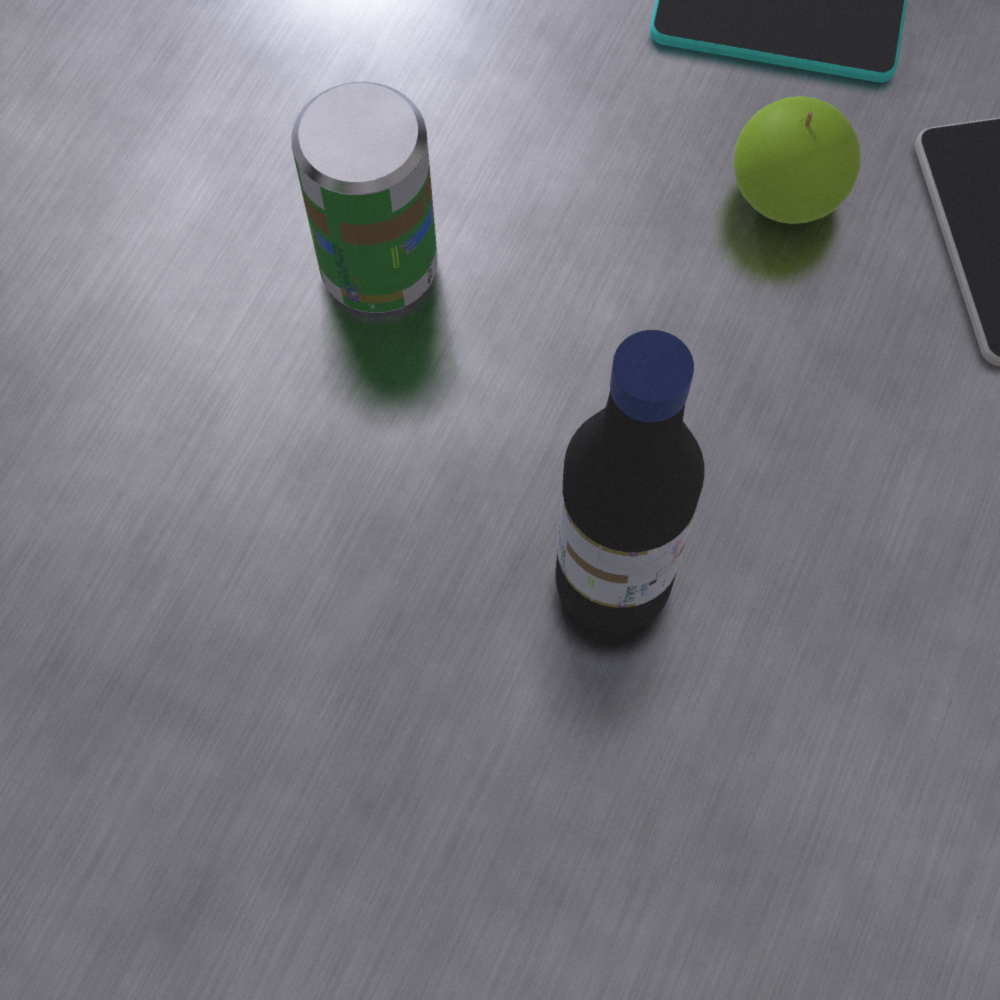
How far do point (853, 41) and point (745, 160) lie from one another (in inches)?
5.44

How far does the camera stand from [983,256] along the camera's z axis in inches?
32.47

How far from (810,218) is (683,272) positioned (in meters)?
0.07

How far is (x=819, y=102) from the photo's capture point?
2.642ft

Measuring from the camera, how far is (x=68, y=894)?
0.70 m

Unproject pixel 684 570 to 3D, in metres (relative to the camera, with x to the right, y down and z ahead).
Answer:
(0.095, 0.036, 0.764)

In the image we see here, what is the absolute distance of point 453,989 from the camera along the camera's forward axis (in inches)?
27.02

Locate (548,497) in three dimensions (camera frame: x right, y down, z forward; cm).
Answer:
(2.5, -0.1, 78.0)

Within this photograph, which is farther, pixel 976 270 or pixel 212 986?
pixel 976 270

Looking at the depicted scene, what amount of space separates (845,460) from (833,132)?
175 millimetres

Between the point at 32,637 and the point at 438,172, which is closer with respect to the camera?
the point at 32,637

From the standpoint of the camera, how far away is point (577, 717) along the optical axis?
73.5cm

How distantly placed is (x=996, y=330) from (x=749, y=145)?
0.17m

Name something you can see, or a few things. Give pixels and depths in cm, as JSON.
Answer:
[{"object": "can", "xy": [367, 194], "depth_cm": 71.4}]

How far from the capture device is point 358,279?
0.79 m

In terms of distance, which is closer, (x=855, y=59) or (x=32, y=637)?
(x=32, y=637)

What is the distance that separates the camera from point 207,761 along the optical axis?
72.8 cm

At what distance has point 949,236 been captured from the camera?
831mm
